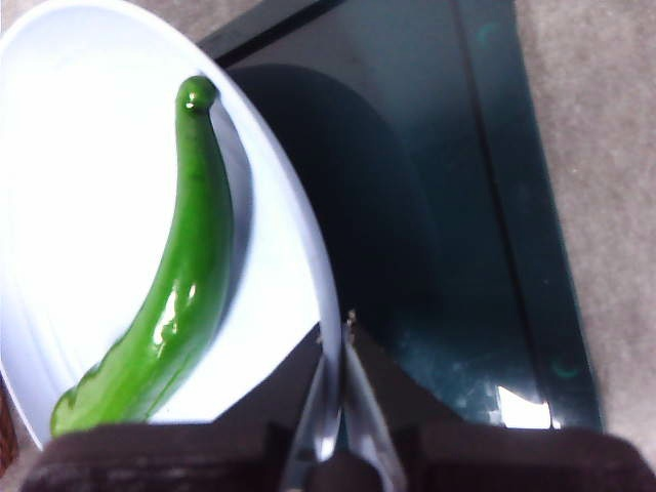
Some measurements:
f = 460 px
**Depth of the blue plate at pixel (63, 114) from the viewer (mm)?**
About 177 millimeters

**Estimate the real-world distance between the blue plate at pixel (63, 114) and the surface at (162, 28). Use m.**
About 0.076 meters

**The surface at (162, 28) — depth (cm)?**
About 12.7 centimeters

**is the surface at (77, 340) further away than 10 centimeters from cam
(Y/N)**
Y

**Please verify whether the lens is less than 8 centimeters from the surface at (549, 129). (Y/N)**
N

